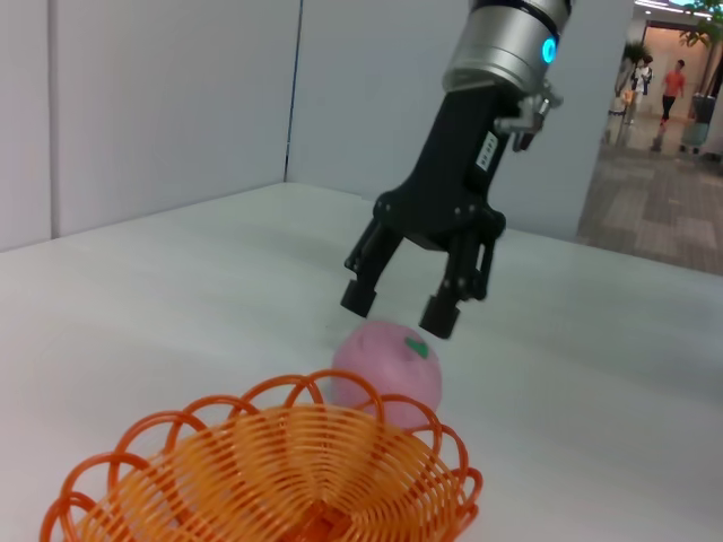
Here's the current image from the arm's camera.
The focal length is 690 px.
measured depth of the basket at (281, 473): 268 millimetres
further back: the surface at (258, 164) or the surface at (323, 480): the surface at (258, 164)
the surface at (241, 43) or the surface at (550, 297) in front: the surface at (550, 297)
